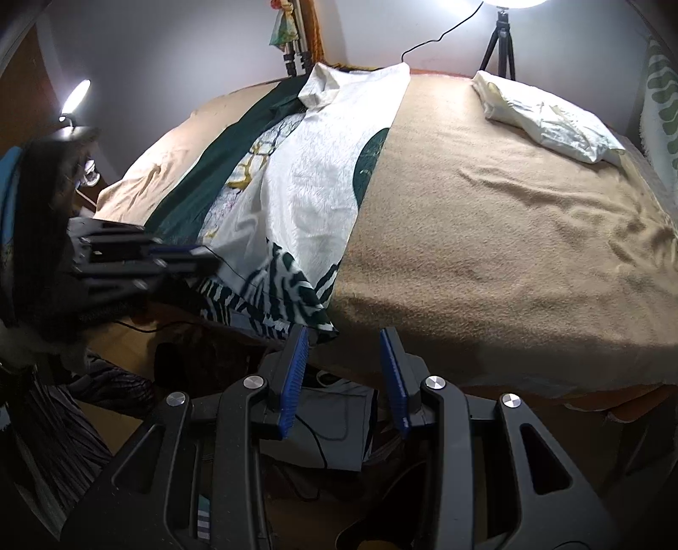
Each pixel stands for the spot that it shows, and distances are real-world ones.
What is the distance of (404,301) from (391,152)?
165mm

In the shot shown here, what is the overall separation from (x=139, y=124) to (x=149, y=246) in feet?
4.03

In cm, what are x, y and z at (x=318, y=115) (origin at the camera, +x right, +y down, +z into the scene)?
(-3.1, -21.5, 32.1)

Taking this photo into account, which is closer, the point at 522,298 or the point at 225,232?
the point at 522,298

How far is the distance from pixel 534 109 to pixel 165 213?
50.3 centimetres

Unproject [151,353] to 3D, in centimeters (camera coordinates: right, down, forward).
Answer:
(-52.7, 23.8, 55.7)

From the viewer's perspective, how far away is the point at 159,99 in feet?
2.26

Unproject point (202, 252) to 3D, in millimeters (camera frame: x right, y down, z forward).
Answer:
(-102, -12, 173)

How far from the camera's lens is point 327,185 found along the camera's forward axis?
221 mm

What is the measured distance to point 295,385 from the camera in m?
0.08

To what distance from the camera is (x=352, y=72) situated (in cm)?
44.1

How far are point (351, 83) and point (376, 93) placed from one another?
8.4cm

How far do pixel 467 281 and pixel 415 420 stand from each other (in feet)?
0.38

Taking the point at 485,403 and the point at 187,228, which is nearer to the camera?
the point at 485,403

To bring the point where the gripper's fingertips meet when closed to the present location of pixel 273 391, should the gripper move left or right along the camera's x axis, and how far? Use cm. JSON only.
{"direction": "left", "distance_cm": 2.1}

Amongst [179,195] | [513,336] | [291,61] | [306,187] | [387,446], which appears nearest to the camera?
[513,336]

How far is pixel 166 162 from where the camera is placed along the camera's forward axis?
0.35m

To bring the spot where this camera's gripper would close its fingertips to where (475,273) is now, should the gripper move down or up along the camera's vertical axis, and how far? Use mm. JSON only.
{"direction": "up", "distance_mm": 33}

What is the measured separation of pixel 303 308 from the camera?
0.15 m

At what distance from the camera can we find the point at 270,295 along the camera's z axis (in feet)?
0.54

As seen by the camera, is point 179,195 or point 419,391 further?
point 179,195

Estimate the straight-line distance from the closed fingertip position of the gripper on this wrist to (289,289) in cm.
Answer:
5.1

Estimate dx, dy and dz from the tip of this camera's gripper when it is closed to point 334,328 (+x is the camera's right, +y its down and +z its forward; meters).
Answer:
(-0.005, 0.000, 0.026)

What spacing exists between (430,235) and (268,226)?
121 mm

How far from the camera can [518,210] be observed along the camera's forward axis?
0.18m

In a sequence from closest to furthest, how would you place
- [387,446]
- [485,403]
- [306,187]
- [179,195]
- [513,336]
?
[485,403] < [513,336] < [306,187] < [179,195] < [387,446]

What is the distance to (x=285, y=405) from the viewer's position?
0.221 ft
